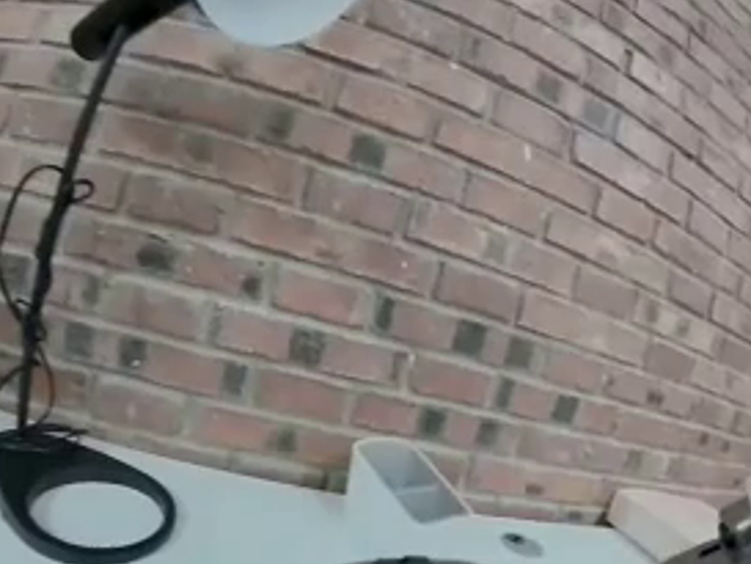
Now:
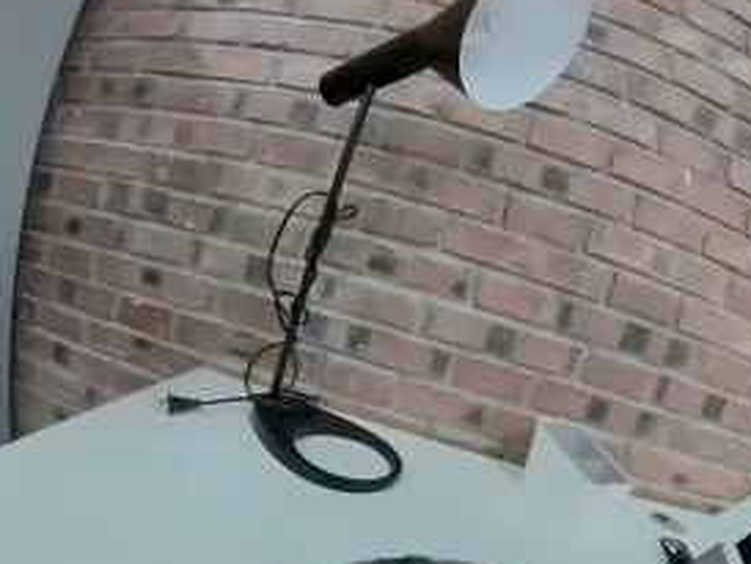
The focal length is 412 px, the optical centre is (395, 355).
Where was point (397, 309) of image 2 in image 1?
[177, 314]
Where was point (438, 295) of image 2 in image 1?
[226, 295]
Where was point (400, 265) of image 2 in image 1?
[177, 258]
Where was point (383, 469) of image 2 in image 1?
[154, 523]
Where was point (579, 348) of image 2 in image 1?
[403, 351]
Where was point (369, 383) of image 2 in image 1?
[151, 408]
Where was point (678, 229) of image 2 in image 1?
[515, 210]
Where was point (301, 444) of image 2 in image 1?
[41, 503]
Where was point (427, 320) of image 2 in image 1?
[215, 326]
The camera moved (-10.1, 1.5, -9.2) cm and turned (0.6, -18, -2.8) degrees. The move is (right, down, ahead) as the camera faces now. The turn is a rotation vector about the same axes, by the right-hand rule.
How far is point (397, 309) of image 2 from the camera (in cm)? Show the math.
Match in image 1: (177, 314)
Lens distortion: too large to triangulate
Estimated depth ~ 57.4 cm
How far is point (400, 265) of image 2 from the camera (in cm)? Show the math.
Match in image 1: (177, 258)
Lens distortion: too large to triangulate
Estimated depth ~ 56.3 cm
